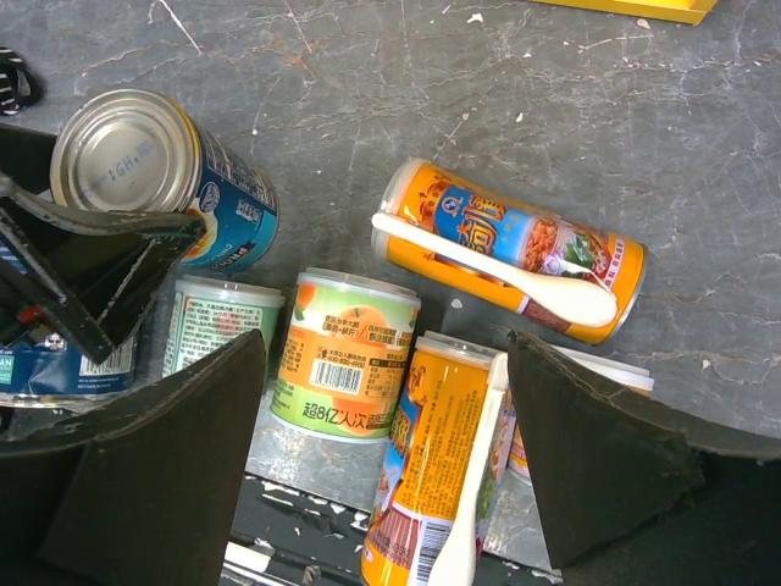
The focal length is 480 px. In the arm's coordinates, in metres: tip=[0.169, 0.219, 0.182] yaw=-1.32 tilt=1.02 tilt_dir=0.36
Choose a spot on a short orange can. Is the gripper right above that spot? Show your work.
Short orange can: pixel (348, 354)
Spot straight below the gripper: (423, 351)
Gap right in the image ≈ -0.038 m
Gap up in the image ≈ -0.003 m
Image right, in the arm's axes = (cos(yaw), sin(yaw)) = (cos(-1.32), sin(-1.32)) = (0.248, -0.969)
Image up, in the arm's axes = (-sin(yaw), cos(yaw)) = (0.969, 0.248)
Move = gap right × image right + gap up × image up = -0.038 × (0.248, -0.969) + (-0.003) × (0.969, 0.248) = (-0.012, 0.036) m
Goal = tip + move = (0.169, 0.219) + (-0.012, 0.036) = (0.157, 0.255) m
Length of the move = √((-0.012)² + 0.036²) = 0.038 m
Lined up (within 0.02 m)? 0.038 ≥ 0.02, so no
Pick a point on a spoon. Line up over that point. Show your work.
Spoon: pixel (458, 553)
Spot straight below the gripper: (423, 351)
Gap right in the image ≈ 0.018 m
Gap up in the image ≈ -0.102 m
Image right, in the arm's axes = (cos(yaw), sin(yaw)) = (cos(-1.32), sin(-1.32)) = (0.248, -0.969)
Image up, in the arm's axes = (-sin(yaw), cos(yaw)) = (0.969, 0.248)
Move = gap right × image right + gap up × image up = 0.018 × (0.248, -0.969) + (-0.102) × (0.969, 0.248) = (-0.094, -0.043) m
Goal = tip + move = (0.169, 0.219) + (-0.094, -0.043) = (0.075, 0.176) m
Length of the move = √((-0.094)² + (-0.043)²) = 0.103 m
Already lined up (within 0.02 m)? 0.103 ≥ 0.02, so no
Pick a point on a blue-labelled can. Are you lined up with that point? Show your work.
Blue-labelled can: pixel (160, 183)
Spot straight below the gripper: (423, 351)
Gap right in the image ≈ -0.127 m
Gap up in the image ≈ 0.083 m
Image right, in the arm's axes = (cos(yaw), sin(yaw)) = (cos(-1.32), sin(-1.32)) = (0.248, -0.969)
Image up, in the arm's axes = (-sin(yaw), cos(yaw)) = (0.969, 0.248)
Move = gap right × image right + gap up × image up = -0.127 × (0.248, -0.969) + 0.083 × (0.969, 0.248) = (0.049, 0.144) m
Goal = tip + move = (0.169, 0.219) + (0.049, 0.144) = (0.218, 0.363) m
Length of the move = √(0.049² + 0.144²) = 0.152 m
Lined up (within 0.02 m)? 0.152 ≥ 0.02, so no
